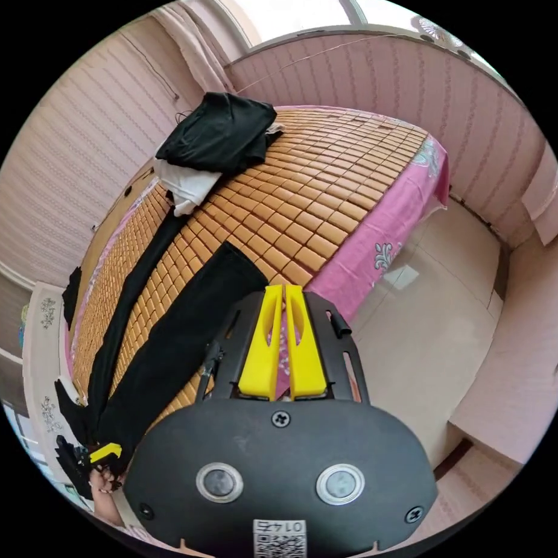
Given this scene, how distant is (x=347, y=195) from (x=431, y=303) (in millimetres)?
735

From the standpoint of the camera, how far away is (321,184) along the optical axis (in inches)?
10.87

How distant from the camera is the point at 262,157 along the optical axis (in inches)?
13.84

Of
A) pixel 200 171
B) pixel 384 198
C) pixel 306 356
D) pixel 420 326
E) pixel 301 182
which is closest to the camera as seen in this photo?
pixel 306 356

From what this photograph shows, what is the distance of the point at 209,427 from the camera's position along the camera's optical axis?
3.8 cm

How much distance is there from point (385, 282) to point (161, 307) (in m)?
0.860

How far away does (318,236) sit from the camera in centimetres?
23.9

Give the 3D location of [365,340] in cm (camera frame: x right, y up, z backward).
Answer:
(38.3, -27.0, -66.3)

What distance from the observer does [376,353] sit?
0.624m

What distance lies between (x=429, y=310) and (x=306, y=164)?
79.3 centimetres

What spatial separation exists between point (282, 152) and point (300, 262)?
0.319 metres

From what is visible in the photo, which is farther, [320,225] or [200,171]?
[200,171]

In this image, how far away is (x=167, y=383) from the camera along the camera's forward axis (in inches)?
9.39

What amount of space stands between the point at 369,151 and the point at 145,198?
93.5 cm

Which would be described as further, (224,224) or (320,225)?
(224,224)

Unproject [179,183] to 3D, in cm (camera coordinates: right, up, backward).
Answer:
(-25.6, 24.8, -35.5)

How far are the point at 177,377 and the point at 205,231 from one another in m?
0.291

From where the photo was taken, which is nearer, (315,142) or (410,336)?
(315,142)

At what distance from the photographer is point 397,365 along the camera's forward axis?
1.861 feet

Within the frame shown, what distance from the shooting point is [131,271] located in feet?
1.338

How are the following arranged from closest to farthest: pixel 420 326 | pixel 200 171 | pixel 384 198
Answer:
pixel 384 198 < pixel 200 171 < pixel 420 326

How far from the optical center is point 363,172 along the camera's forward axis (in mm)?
258

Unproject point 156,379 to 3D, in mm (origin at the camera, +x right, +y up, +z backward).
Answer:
(-246, -195, -248)
